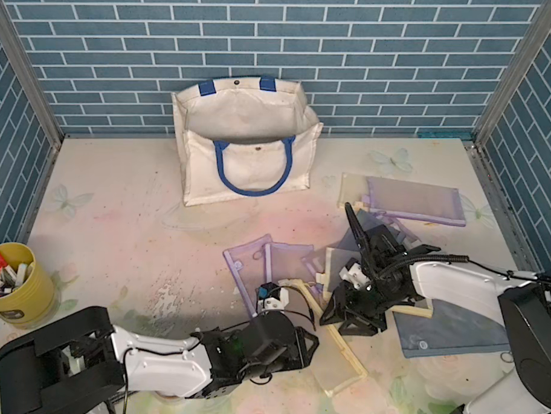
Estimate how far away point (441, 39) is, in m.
1.03
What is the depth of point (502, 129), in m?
1.19
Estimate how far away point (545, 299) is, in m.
0.52
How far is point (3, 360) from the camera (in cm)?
46.8
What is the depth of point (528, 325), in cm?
46.8
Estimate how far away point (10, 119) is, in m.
1.05
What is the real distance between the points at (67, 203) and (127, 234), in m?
0.18
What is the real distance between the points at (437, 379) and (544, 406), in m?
0.39
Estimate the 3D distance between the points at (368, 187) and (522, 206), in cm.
37.7
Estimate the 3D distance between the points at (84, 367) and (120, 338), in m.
0.05
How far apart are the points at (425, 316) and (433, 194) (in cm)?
33.1
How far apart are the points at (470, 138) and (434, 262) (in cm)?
75.6
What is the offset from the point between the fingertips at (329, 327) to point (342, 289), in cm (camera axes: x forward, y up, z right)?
-6.0, 9.0, 1.4
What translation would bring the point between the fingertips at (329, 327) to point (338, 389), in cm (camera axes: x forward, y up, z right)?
-9.5, -7.6, -0.1
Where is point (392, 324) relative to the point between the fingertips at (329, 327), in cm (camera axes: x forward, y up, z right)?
2.4, -0.2, 13.2
